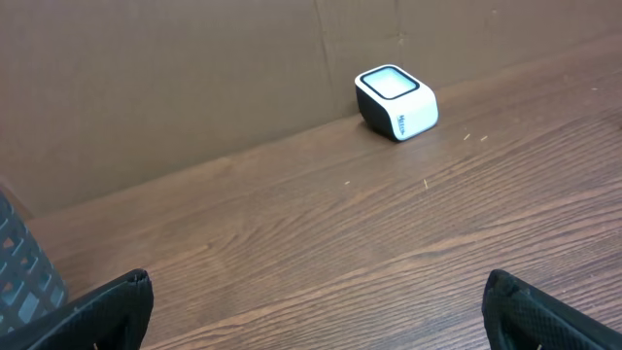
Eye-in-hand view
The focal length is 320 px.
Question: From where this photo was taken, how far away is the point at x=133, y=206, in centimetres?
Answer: roughly 53.9 cm

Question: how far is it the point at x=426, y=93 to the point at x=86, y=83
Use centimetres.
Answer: roughly 56.7 cm

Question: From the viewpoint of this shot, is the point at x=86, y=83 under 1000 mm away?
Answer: yes

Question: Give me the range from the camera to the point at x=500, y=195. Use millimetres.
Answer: roughly 347 mm

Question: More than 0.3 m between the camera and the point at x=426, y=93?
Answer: yes

